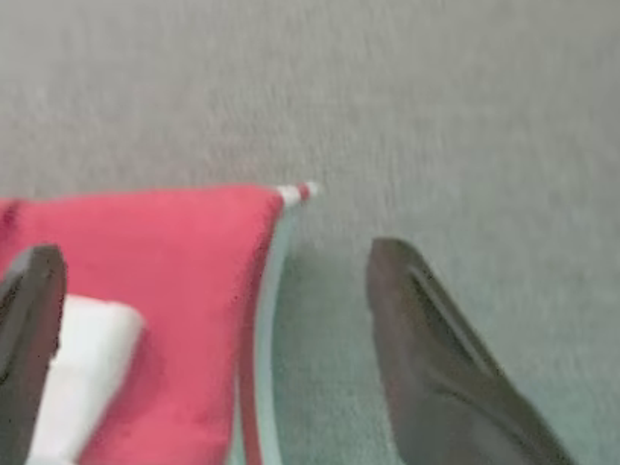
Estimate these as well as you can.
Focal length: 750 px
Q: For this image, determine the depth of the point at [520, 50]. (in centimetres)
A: I'd say 24 cm.
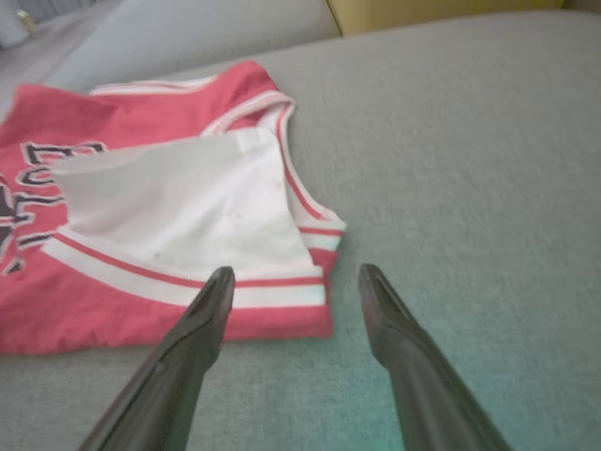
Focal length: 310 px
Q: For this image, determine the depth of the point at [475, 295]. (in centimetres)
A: I'd say 14 cm.
